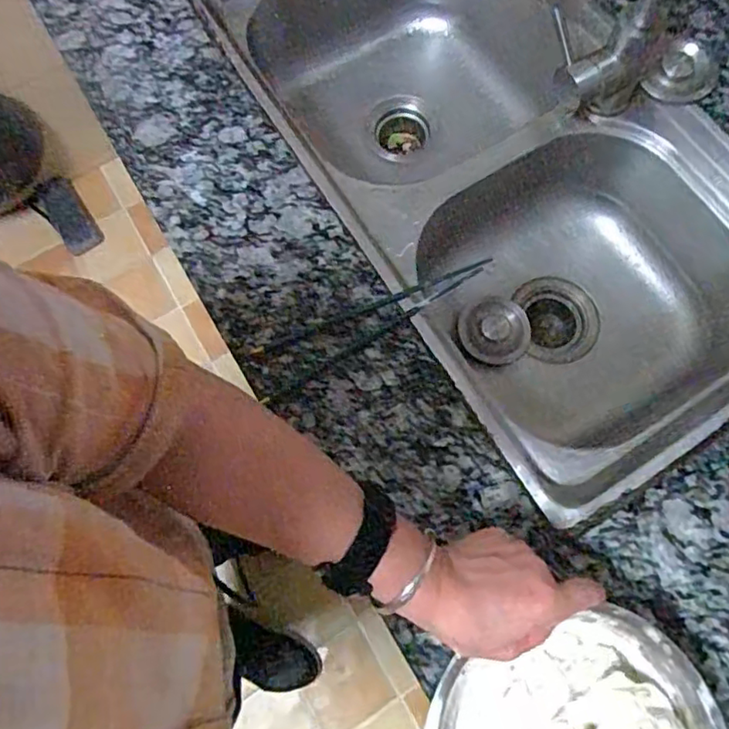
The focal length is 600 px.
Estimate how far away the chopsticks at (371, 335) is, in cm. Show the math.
Edge pixels: (266, 364), (474, 261)
Real size ≈ 21.7 cm
Size in the image = √((474 − 266)² + (364 − 261)²) = 232 px
Depth = focal length × real size / size in the image = 600 × 21.7 / 232 = 56.1 cm
